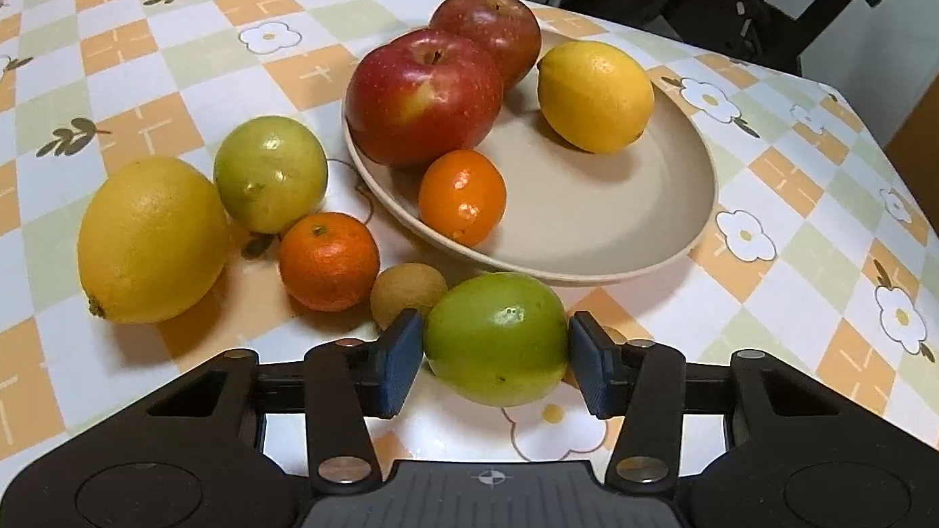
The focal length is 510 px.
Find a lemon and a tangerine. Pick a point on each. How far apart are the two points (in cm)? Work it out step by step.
Lemon: pixel (152, 246), depth ≈ 13.2 cm
Tangerine: pixel (328, 256), depth ≈ 16.7 cm
Gap across the image ≈ 5.1 cm
Depth gap = 16.7 − 13.2 = 3.5 cm
Total distance = √(gap across the image² + depth gap²) = √(5.1² + 3.5²) = 6.2 cm
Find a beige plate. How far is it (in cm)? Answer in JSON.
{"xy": [584, 219], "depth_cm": 24.0}
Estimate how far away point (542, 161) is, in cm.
26.1
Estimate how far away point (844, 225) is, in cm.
29.5
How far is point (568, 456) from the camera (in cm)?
16.3
